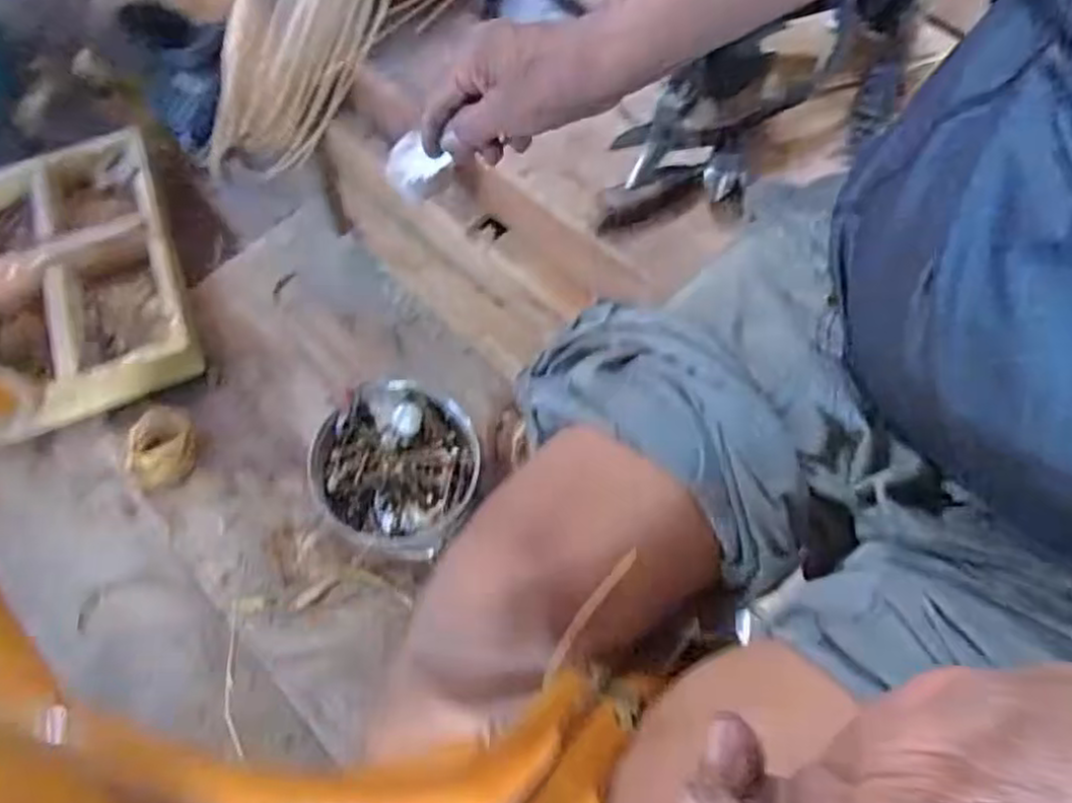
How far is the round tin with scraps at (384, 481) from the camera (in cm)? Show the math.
Endpoints: (397, 379), (397, 560)
Physical size ≈ 18.8 cm
Size in the image = 560 - 379 = 181 px
Focal length ≈ 720 px
Depth = focal length · physical size / size in the image = 720 · 18.8 / 181 = 74.8 cm
